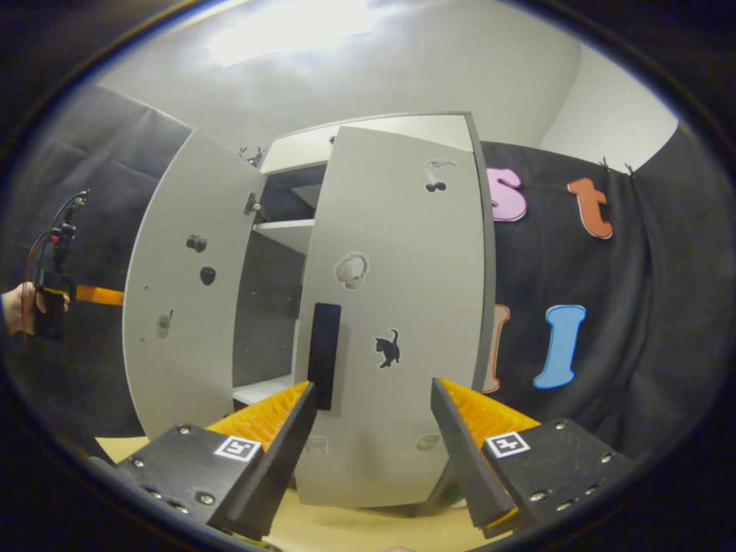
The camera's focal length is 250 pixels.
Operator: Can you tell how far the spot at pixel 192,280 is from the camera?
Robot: About 377 millimeters
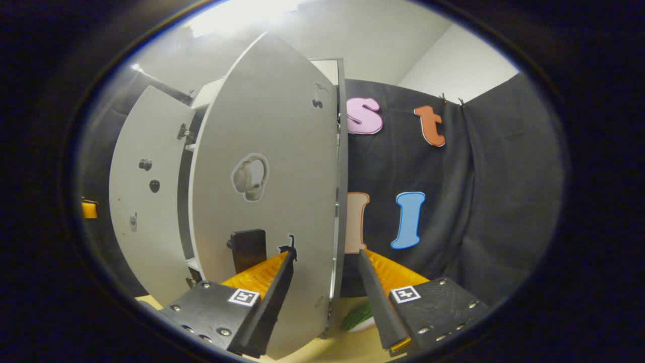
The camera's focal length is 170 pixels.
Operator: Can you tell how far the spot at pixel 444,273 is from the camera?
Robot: About 627 millimeters
